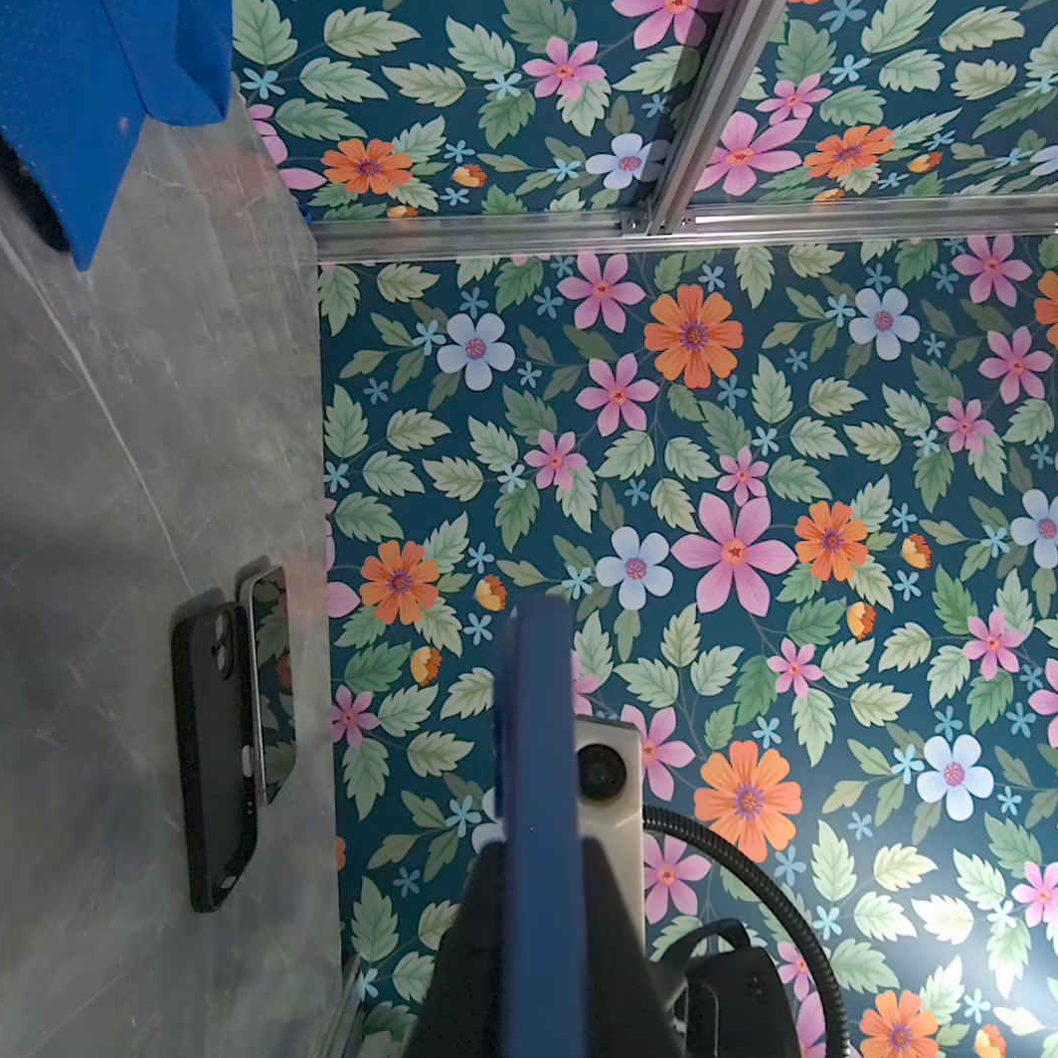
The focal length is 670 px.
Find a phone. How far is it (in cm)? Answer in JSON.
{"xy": [217, 732], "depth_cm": 38.7}
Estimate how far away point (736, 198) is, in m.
0.77
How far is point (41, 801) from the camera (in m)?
0.24
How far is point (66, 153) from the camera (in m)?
0.23
